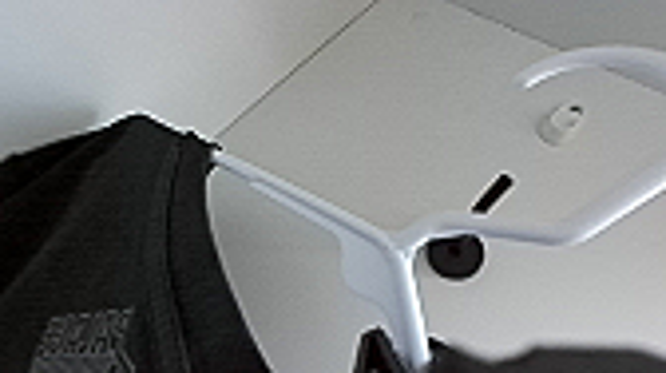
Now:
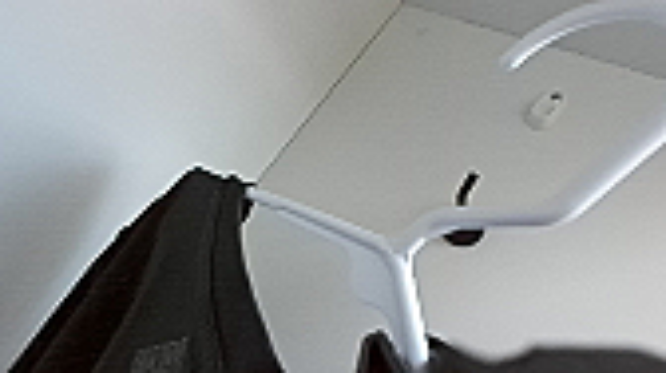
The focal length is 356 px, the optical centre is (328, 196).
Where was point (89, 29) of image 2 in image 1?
out of view
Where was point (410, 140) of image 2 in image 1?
[407, 130]
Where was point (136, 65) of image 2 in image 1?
out of view
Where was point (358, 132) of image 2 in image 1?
[342, 112]
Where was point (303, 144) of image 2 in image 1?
[268, 116]
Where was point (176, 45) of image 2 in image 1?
out of view
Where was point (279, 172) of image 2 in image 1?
[231, 147]
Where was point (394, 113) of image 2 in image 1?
[390, 94]
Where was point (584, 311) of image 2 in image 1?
out of view
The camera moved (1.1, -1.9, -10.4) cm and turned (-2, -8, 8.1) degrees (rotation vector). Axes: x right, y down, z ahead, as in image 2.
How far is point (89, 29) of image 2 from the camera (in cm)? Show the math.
Same point in image 1: out of view, so can't triangulate
Depth by eye ≈ 26.9 cm
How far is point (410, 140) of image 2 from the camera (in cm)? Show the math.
Same point in image 1: (407, 130)
Lens distortion: small
Without the rotation = (407, 130) rotated by (2, 8, -8.1) degrees = (450, 99)
Shift in y = 99 - 140 = -41 px
Pixels from centre = 99 - 196 = -97 px
Depth = (focal length * move down - pixels from centre * move ahead) / shift = (356 * (-1.9) - (-97) * (-10.4)) / (-41) = (-676.4 - 1008.8) / (-41) = -1685.2 / (-41) = 41.1 cm
